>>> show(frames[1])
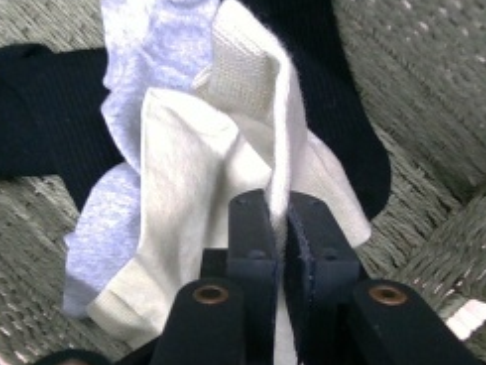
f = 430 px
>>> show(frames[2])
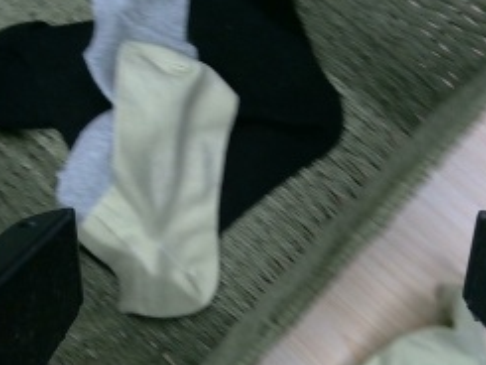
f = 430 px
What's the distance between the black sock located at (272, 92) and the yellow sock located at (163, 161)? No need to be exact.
8 cm
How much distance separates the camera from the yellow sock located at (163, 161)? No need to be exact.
25 cm
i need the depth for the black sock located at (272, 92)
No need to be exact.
28 cm
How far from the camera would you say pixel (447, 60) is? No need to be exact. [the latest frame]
25 cm
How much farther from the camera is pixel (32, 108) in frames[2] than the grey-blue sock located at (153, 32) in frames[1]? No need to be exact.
6 cm
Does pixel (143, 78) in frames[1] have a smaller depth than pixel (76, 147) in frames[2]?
Yes
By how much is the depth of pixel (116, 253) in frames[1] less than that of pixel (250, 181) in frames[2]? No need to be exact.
6 cm
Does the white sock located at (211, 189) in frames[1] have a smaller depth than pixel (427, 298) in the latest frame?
Yes
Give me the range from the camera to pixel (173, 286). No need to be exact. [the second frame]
27 cm
